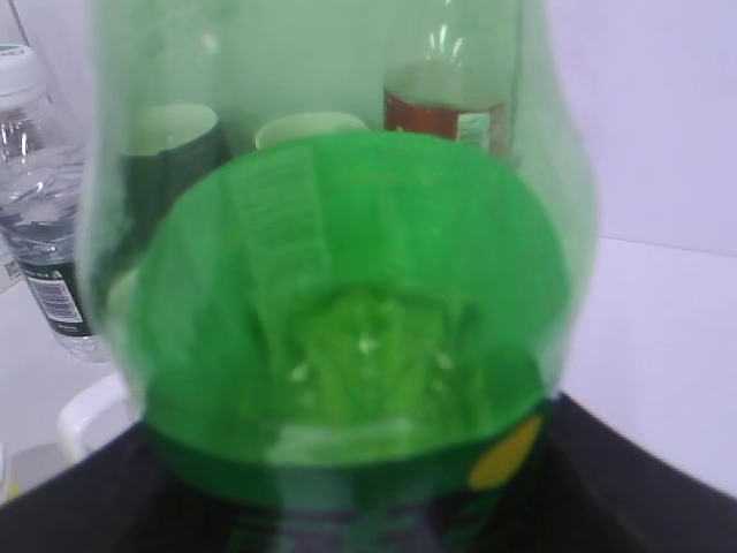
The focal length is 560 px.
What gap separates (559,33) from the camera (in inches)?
15.72

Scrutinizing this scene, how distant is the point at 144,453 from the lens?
0.09 meters

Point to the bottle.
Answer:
(347,289)

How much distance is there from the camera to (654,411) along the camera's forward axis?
0.34 metres

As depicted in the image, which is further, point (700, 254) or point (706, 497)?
point (700, 254)

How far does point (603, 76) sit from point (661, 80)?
3.7 centimetres

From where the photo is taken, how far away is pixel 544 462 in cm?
10.3

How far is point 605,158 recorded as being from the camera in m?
0.44

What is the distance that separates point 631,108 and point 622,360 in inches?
7.07

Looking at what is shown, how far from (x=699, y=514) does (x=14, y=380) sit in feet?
1.46

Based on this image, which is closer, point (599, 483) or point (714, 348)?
point (599, 483)

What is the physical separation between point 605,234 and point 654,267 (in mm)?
48

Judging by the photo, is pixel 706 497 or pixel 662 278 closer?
pixel 706 497

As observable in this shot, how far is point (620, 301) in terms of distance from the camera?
417 millimetres

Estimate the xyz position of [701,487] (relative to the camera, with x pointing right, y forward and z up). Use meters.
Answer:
(0.039, 0.068, -0.028)

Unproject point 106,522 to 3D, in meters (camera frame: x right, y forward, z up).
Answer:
(-0.034, 0.073, -0.034)

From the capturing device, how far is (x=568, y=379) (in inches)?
3.74

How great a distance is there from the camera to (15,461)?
0.35 metres
